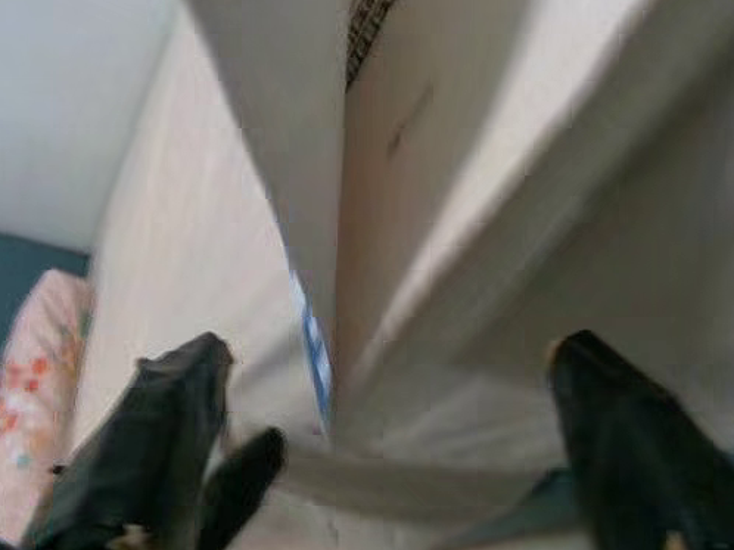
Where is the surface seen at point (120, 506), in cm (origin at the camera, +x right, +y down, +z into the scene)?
(-2.8, 2.6, 6.4)

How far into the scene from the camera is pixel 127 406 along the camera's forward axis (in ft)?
0.254

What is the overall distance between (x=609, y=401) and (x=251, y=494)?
20.1cm

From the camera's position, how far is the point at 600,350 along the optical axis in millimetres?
99

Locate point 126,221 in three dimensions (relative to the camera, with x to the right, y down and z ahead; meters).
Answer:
(-0.346, -0.077, 0.836)

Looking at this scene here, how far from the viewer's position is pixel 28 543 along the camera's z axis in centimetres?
6.2

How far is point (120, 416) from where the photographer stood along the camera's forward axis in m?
0.075

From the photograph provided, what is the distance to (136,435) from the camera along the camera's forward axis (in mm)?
72

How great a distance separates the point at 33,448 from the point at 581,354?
39.68 inches

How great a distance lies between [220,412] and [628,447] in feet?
0.203

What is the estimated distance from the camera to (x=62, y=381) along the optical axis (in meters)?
0.969

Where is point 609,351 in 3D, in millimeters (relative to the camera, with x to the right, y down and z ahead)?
(40, 13, 99)

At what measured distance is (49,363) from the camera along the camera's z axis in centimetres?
97.7

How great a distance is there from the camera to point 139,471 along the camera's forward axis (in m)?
0.068

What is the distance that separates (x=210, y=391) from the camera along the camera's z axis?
0.092 meters
